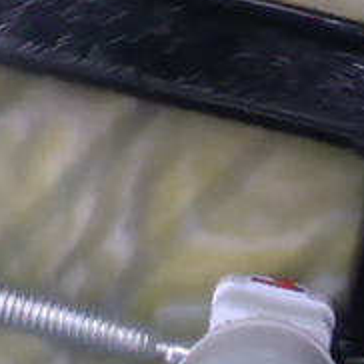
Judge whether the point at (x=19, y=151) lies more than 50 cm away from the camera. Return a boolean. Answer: False
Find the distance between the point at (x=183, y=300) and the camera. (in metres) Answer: About 0.335 m
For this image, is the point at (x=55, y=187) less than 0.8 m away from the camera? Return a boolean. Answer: True
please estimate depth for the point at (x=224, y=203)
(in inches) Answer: About 13.0 in
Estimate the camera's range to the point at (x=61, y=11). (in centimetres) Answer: About 31.7 cm
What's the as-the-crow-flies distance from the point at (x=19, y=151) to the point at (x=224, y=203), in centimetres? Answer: About 7.7 cm
